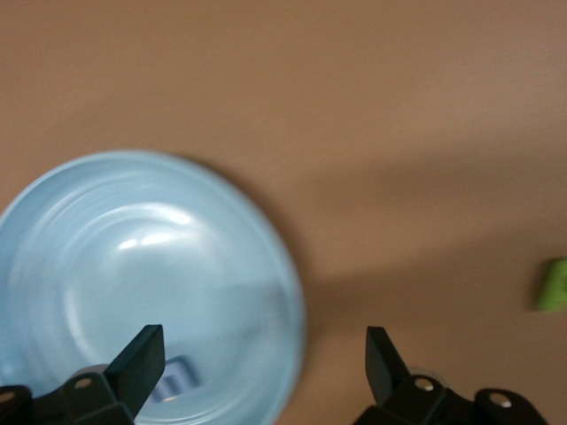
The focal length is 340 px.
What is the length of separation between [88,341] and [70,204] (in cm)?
9.1

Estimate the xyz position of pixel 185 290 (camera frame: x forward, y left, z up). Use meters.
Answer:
(0.217, 0.064, -0.047)

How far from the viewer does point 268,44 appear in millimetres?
203

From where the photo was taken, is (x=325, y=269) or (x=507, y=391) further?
(x=325, y=269)

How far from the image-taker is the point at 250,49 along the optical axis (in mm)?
204

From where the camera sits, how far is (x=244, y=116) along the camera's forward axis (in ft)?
0.683

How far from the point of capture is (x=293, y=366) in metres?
0.192

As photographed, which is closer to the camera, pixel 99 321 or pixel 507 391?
pixel 507 391

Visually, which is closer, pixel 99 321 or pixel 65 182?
pixel 65 182

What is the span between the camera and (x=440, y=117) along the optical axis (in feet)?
0.651

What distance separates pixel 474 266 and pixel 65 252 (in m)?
0.257

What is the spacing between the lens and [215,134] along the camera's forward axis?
211 millimetres

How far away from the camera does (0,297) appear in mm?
215

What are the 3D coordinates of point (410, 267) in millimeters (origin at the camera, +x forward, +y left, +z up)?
(208, -75, -31)

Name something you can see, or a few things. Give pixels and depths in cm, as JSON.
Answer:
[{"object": "blue letter", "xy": [175, 379], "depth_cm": 21.5}, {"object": "blue plate", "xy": [133, 257], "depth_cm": 21.8}]

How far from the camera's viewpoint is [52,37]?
0.215 m

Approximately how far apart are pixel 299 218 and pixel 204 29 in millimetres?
128

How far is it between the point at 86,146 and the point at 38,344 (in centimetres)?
13.4
